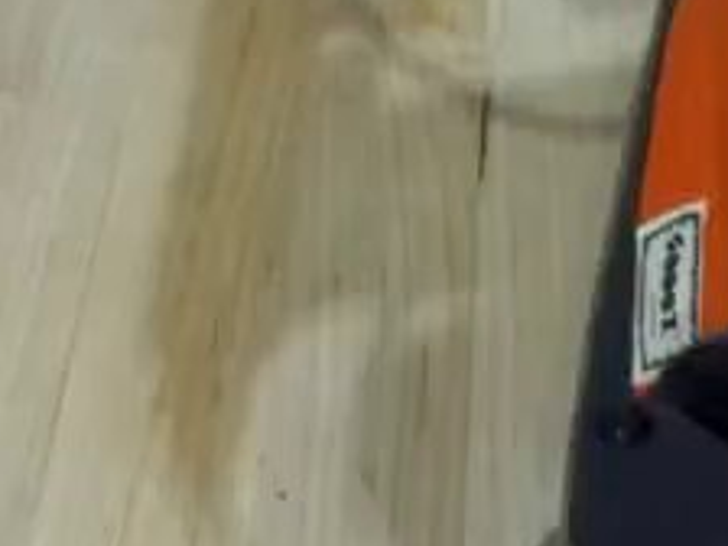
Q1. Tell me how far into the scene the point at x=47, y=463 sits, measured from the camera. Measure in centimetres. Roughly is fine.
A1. 27 cm

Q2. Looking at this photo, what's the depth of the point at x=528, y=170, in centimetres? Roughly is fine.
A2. 31 cm

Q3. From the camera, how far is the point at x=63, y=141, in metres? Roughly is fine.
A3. 0.32 m

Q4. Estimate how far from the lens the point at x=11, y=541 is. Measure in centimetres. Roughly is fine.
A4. 26 cm

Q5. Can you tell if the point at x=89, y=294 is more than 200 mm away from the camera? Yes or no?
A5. Yes

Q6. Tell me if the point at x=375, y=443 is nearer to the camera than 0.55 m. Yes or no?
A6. Yes

